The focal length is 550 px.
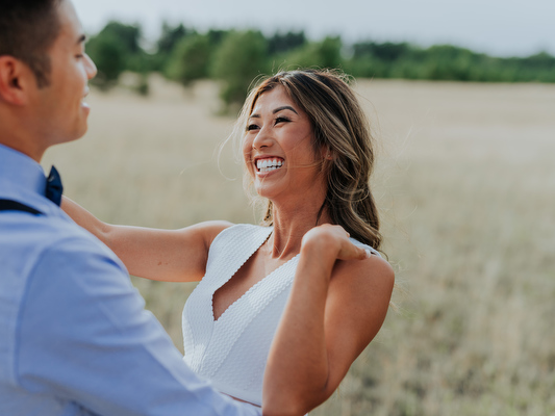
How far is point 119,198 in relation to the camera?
8.90 metres

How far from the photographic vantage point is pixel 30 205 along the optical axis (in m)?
1.13

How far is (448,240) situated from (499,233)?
110 cm

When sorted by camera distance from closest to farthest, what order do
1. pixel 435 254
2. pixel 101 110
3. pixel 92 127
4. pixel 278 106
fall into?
1. pixel 278 106
2. pixel 435 254
3. pixel 92 127
4. pixel 101 110

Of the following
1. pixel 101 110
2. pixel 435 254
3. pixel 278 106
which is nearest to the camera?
pixel 278 106

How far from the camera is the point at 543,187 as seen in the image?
501 inches

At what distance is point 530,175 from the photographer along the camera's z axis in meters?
14.6

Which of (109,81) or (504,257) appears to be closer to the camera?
(504,257)

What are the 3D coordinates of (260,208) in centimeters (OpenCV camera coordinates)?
(-10, 0, 314)

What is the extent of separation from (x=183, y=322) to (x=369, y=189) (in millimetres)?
946

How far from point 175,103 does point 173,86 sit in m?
11.7

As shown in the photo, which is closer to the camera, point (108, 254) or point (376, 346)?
point (108, 254)

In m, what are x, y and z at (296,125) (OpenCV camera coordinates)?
(0.07, -0.33, 2.16)

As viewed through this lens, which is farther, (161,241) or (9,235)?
(161,241)

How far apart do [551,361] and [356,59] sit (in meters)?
52.8

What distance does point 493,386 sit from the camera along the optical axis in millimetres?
4248

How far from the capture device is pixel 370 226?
2.30 metres

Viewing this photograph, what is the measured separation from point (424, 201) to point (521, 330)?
235 inches

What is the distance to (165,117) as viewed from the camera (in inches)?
1086

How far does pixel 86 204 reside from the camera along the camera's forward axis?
8.19 meters

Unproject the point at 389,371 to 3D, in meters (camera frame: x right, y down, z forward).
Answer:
(0.89, 1.29, 4.31)

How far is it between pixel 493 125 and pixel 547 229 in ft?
70.6

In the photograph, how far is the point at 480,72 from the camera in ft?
177
